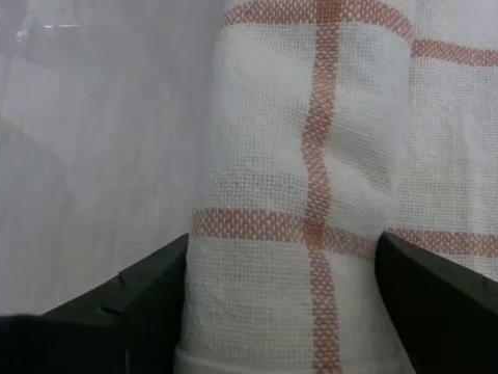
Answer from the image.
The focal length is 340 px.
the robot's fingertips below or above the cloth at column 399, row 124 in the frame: Below.
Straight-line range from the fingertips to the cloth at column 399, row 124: 2 inches.
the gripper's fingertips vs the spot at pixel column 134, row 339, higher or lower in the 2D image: Higher.
